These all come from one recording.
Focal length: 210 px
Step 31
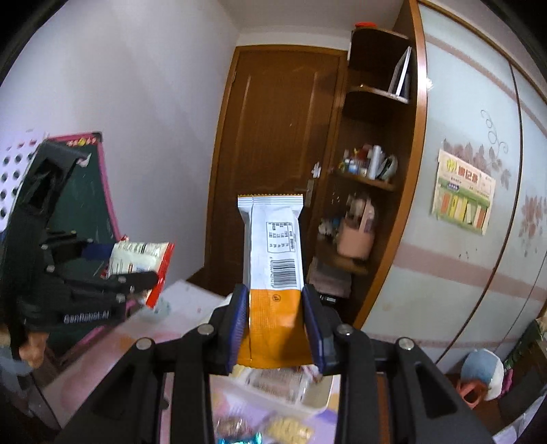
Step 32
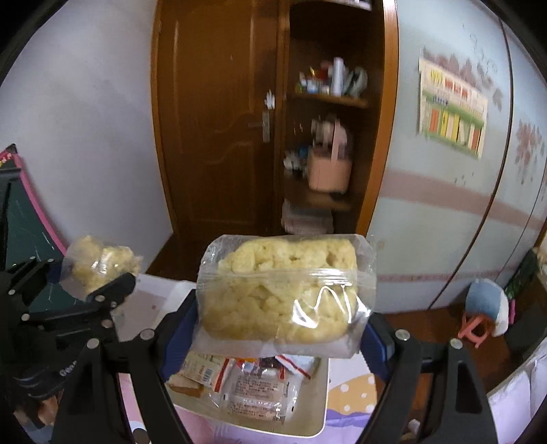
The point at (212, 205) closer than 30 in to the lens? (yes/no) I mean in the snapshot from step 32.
no

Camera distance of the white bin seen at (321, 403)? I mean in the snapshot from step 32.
Approximately 9.0 in.

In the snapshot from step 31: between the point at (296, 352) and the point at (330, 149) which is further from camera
The more distant is the point at (330, 149).

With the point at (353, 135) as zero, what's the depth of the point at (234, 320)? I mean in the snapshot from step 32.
My estimate is -26.0 in.

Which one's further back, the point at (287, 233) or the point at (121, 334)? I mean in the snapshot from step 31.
The more distant is the point at (121, 334).

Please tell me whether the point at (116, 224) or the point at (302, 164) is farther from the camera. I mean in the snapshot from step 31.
The point at (302, 164) lies farther out.

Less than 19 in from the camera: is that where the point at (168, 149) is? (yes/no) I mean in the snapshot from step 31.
no

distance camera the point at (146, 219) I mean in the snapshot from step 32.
Somewhere near 49.9 in.

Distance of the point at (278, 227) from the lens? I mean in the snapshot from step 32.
60.4 in from the camera.

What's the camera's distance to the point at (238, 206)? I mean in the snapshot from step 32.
Its depth is about 59.8 in.

